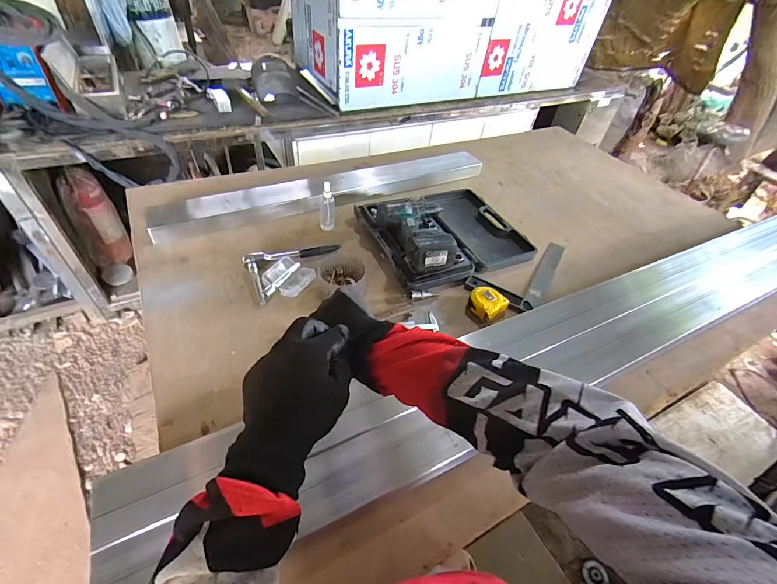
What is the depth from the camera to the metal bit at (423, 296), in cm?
92.1
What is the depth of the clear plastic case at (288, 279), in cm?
89.5
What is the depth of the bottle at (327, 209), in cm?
104.0
